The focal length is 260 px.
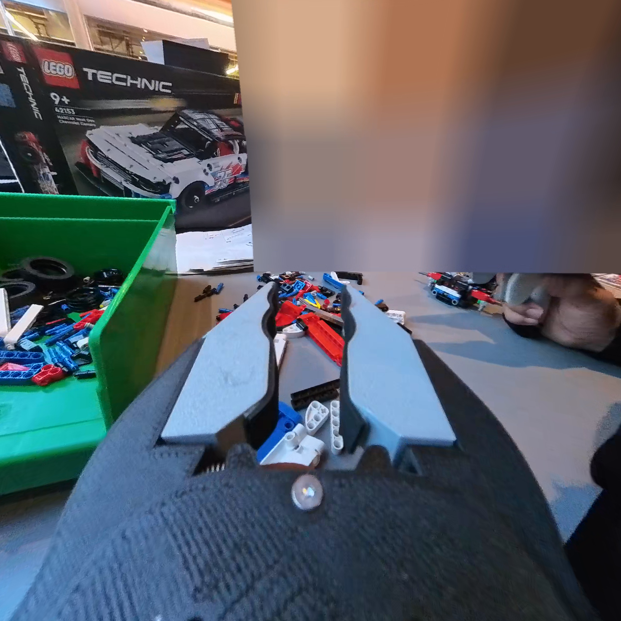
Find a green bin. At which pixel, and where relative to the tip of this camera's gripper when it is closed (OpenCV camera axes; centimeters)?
(127,302), offset (-10.1, 1.1, -0.7)

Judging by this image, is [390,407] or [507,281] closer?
[390,407]

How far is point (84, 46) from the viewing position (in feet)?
13.317

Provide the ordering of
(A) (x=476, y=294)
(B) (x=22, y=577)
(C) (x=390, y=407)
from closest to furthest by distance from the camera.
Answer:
(C) (x=390, y=407) → (B) (x=22, y=577) → (A) (x=476, y=294)

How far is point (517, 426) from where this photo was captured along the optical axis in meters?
0.214

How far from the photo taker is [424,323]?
0.332 metres

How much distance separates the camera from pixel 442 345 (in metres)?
0.297

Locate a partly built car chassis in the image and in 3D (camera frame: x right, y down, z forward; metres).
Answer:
[453,292], at (0.204, -0.025, 0.370)

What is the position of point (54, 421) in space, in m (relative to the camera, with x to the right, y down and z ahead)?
(-0.177, 0.077, 0.180)

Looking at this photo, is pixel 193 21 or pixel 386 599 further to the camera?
pixel 193 21

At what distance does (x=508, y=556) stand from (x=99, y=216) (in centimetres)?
41.9

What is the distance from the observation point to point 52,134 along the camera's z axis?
1.334 ft

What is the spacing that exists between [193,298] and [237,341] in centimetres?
26.6

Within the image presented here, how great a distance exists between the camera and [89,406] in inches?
7.54

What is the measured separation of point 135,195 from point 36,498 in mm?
506

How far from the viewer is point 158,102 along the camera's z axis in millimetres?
441

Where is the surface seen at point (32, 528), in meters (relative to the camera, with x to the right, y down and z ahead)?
(-0.142, 0.111, 0.133)

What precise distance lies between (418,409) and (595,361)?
0.376m

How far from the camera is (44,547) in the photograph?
5.04 inches
